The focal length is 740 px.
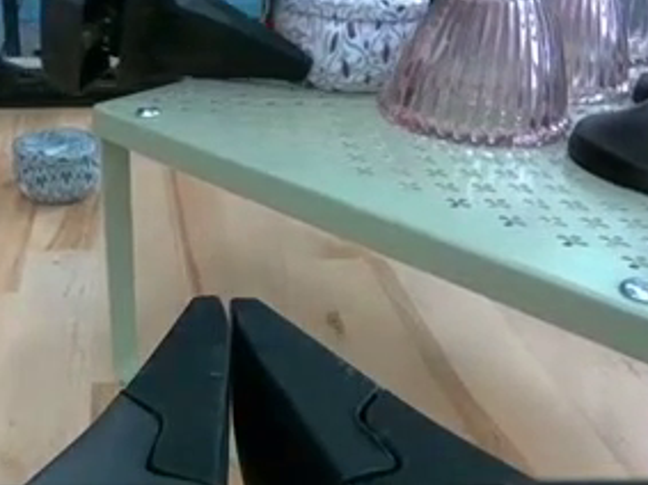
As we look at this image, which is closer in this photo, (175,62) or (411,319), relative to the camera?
(175,62)

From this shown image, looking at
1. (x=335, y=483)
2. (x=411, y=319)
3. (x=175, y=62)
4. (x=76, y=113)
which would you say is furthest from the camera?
(x=76, y=113)

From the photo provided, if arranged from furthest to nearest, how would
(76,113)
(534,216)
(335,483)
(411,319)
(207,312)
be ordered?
(76,113), (411,319), (534,216), (207,312), (335,483)

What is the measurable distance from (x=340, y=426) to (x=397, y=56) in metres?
0.254

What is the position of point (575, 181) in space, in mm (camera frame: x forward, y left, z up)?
(251, -76, 19)

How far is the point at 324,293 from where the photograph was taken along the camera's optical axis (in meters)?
0.434

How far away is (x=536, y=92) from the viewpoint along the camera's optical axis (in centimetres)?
27.2

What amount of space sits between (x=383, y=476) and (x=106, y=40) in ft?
0.875

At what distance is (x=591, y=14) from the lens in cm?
31.0

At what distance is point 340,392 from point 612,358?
0.365 m

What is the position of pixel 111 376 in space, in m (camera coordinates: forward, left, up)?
(0.351, 0.102, -0.065)

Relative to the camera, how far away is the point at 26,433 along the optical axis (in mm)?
309

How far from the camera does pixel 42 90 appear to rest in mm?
669

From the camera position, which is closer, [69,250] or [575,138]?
[575,138]

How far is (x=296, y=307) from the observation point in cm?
41.9

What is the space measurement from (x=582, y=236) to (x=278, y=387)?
152mm

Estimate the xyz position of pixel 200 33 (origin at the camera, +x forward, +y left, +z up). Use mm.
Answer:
(297, 50, 85)

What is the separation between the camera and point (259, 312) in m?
0.101

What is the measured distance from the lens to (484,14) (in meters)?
0.268

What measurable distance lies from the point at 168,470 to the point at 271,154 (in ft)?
0.647

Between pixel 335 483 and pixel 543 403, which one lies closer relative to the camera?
pixel 335 483

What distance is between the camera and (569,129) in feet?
0.945

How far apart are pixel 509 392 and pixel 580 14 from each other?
172 millimetres
